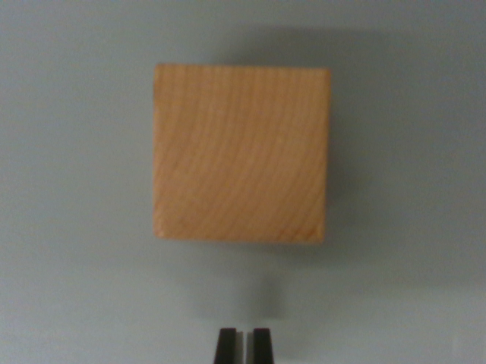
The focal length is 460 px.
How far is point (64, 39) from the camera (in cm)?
15.9
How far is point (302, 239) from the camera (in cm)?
11.8
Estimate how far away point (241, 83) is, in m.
0.115
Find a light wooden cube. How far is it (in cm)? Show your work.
Pixel: (240, 132)
Edge pixels: (238, 240), (242, 67)
Size in the image = sqrt((242 - 238)**2 + (240 - 67)**2) = 173 px
Actual size ~ 4.3 cm
Depth = focal length * actual size / size in the image = 460 * 4.3 / 173 = 11.4 cm
